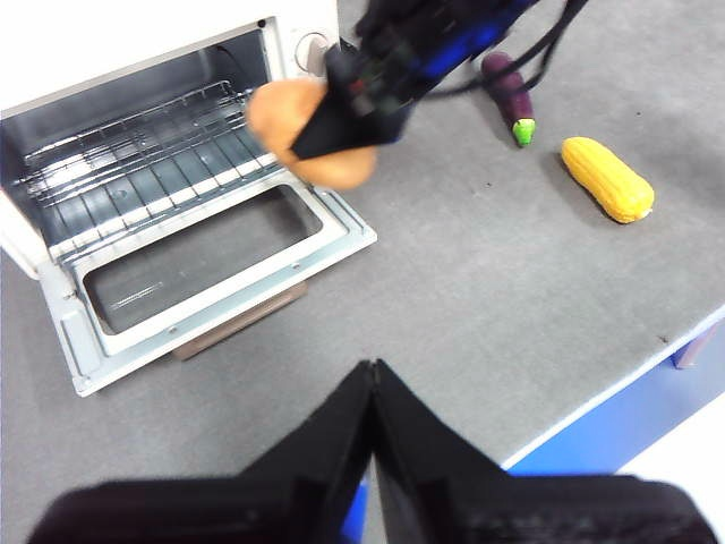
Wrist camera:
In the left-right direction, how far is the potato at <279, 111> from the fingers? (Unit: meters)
Left 0.068 metres.
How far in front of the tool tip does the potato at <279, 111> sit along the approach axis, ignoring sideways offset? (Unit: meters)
Approx. 0.287 metres.
